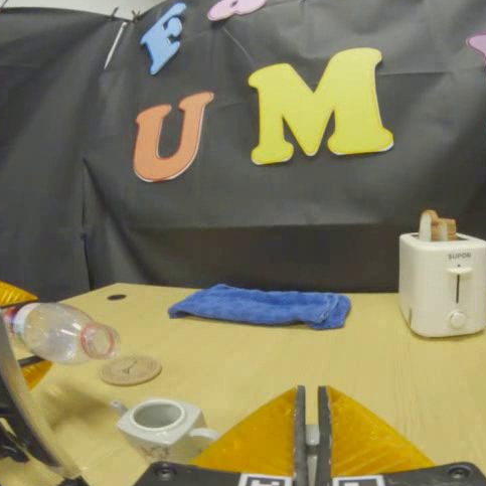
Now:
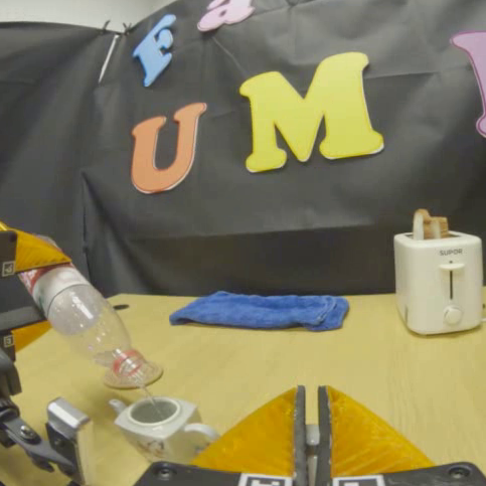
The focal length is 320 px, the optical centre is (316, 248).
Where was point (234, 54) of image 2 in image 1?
[244, 45]
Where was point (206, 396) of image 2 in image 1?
[206, 395]
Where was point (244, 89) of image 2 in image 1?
[252, 80]
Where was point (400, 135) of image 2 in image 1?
[410, 134]
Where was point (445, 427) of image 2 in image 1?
[448, 432]
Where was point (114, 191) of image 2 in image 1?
[115, 178]
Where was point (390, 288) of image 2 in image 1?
[393, 288]
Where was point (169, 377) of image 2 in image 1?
[168, 374]
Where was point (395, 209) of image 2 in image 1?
[402, 209]
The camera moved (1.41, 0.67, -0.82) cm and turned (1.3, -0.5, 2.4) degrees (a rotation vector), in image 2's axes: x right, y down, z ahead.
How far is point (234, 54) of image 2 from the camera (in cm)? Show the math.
Match in image 1: (244, 45)
Lens distortion: too large to triangulate
Estimated depth: about 81.8 cm
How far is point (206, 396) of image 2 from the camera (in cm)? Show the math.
Match in image 1: (206, 395)
Lens distortion: too large to triangulate
Estimated depth: about 32.7 cm
